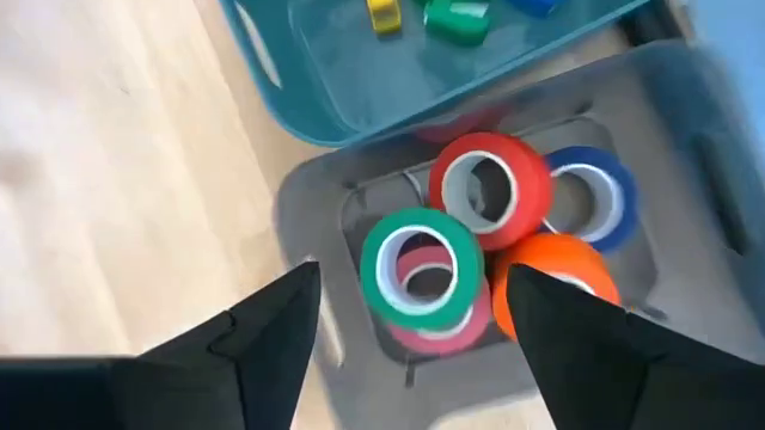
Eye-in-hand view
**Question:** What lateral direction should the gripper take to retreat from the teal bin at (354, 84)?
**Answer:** Right

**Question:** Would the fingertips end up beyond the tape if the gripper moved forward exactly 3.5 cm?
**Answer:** No

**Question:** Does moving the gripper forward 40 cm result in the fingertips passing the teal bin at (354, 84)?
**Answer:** Yes

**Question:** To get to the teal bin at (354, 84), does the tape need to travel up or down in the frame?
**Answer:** Up

